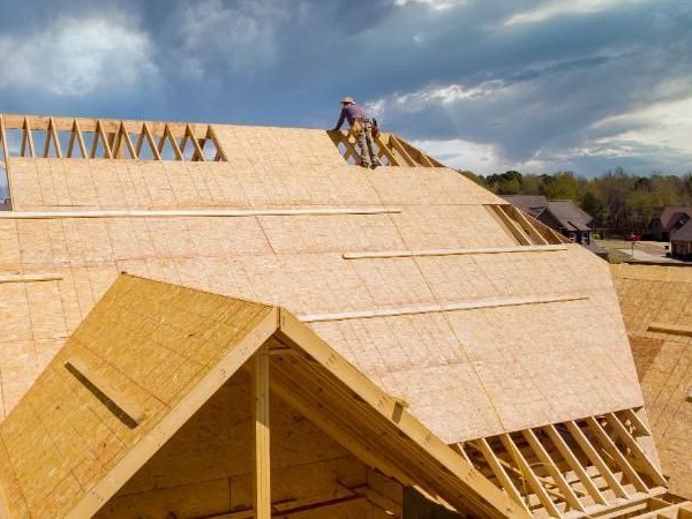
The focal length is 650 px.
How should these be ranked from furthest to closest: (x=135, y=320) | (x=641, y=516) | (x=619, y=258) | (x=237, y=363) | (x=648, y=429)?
(x=619, y=258)
(x=648, y=429)
(x=641, y=516)
(x=135, y=320)
(x=237, y=363)

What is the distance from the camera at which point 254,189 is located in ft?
60.2

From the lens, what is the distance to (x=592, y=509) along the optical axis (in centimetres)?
1258

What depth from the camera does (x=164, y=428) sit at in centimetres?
637

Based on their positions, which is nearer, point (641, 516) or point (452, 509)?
point (452, 509)

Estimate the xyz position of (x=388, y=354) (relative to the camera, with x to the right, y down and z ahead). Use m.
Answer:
(0.89, 2.03, 13.92)

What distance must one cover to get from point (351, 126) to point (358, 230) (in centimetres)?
557

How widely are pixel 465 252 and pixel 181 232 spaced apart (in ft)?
25.8

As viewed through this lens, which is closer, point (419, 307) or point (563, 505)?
point (563, 505)

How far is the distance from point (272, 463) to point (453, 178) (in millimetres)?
13276

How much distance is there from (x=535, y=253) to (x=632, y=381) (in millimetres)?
4917

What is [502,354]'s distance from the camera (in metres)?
15.1

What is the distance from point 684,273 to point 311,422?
1211 cm

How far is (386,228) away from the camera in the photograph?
18.7m

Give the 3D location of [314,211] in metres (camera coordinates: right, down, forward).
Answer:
(-0.89, -1.34, 18.12)

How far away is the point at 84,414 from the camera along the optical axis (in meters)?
7.86

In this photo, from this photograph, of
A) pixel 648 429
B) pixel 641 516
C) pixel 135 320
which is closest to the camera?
pixel 135 320

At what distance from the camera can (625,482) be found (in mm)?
14333

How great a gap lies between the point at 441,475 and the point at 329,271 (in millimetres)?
7556

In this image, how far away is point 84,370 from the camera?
920 cm

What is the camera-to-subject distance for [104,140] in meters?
18.9

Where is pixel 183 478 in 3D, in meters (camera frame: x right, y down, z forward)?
(-2.88, 3.88, 11.35)
